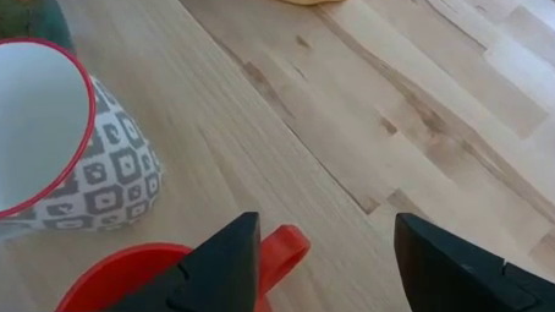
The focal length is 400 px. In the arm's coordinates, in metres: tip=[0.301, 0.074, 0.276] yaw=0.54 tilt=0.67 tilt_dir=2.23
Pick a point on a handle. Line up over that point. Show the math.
Handle: pixel (286, 244)
Going straight down, the gripper lands at: (340, 261)
Offset right in the picture ≈ -0.023 m
Offset up in the picture ≈ 0.004 m
Picture right, in the arm's axes = (cos(yaw), sin(yaw)) = (cos(0.54), sin(0.54)) = (0.858, 0.514)
Picture up, in the arm's axes = (-sin(yaw), cos(yaw)) = (-0.514, 0.858)
Move = offset right · picture right + offset up · picture up = -0.023 · (0.858, 0.514) + 0.004 · (-0.514, 0.858) = (-0.022, -0.008) m
New position = tip + move = (0.301, 0.074) + (-0.022, -0.008) = (0.279, 0.066) m
Length of the move = √((-0.022)² + (-0.008)²) = 0.023 m
Lined up to begin with (within 0.02 m)? 0.023 ≥ 0.02, so no
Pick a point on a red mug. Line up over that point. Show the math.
Red mug: pixel (126, 268)
Going straight down, the gripper lands at: (340, 261)
Offset right in the picture ≈ -0.091 m
Offset up in the picture ≈ -0.007 m
Picture right, in the arm's axes = (cos(yaw), sin(yaw)) = (cos(0.54), sin(0.54)) = (0.858, 0.514)
Picture up, in the arm's axes = (-sin(yaw), cos(yaw)) = (-0.514, 0.858)
Move = offset right · picture right + offset up · picture up = -0.091 · (0.858, 0.514) + (-0.007) · (-0.514, 0.858) = (-0.074, -0.053) m
New position = tip + move = (0.301, 0.074) + (-0.074, -0.053) = (0.227, 0.021) m
Length of the move = √((-0.074)² + (-0.053)²) = 0.091 m
Lined up to begin with (within 0.02 m)? 0.091 ≥ 0.02, so no
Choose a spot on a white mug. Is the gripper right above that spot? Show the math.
White mug: pixel (34, 158)
Going straight down, the gripper lands at: (340, 261)
Offset right in the picture ≈ -0.134 m
Offset up in the picture ≈ 0.039 m
Picture right, in the arm's axes = (cos(yaw), sin(yaw)) = (cos(0.54), sin(0.54)) = (0.858, 0.514)
Picture up, in the arm's axes = (-sin(yaw), cos(yaw)) = (-0.514, 0.858)
Move = offset right · picture right + offset up · picture up = -0.134 · (0.858, 0.514) + 0.039 · (-0.514, 0.858) = (-0.135, -0.035) m
New position = tip + move = (0.301, 0.074) + (-0.135, -0.035) = (0.166, 0.039) m
Length of the move = √((-0.135)² + (-0.035)²) = 0.139 m
Lined up (within 0.02 m)? 0.139 ≥ 0.02, so no
